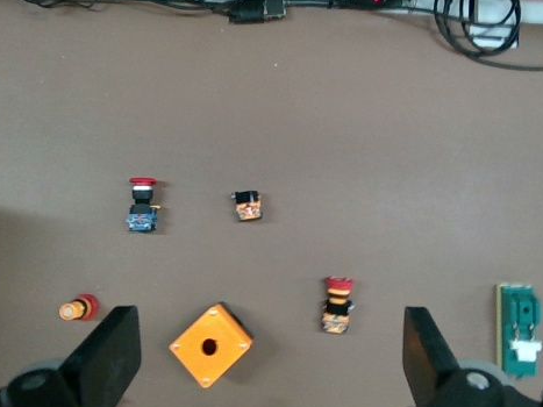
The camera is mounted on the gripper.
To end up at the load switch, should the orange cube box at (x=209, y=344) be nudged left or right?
Right.
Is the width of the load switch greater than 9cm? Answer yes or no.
No.
